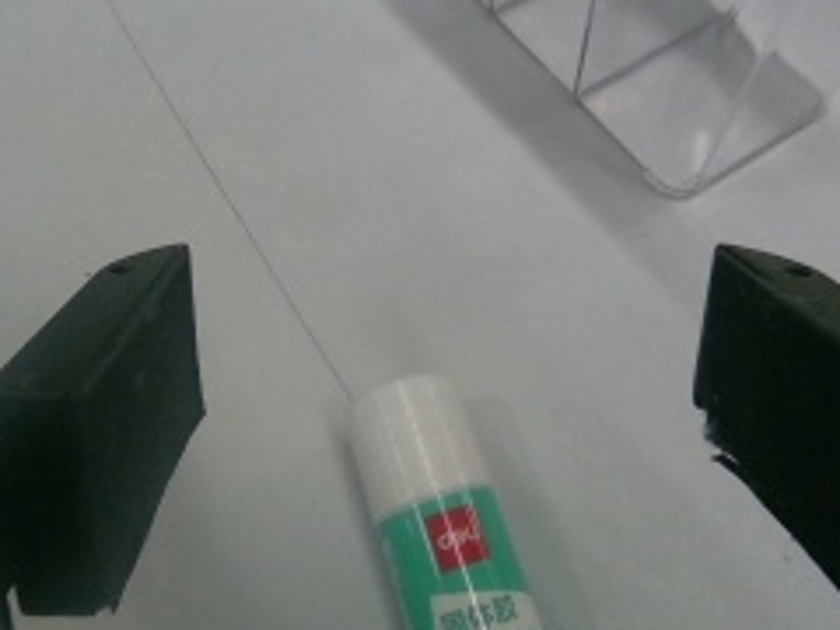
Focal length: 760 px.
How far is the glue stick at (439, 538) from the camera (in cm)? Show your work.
Actual size: about 2.4 cm
Edge pixels: (386, 558), (501, 516)
Size in the image = sqrt((501 - 386)^2 + (558 - 516)^2) = 122 px
Distance = focal length * actual size / size in the image = 760 * 2.4 / 122 = 15.0 cm
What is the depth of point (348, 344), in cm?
19.3
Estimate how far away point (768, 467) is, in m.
0.087
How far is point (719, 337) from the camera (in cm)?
9.5
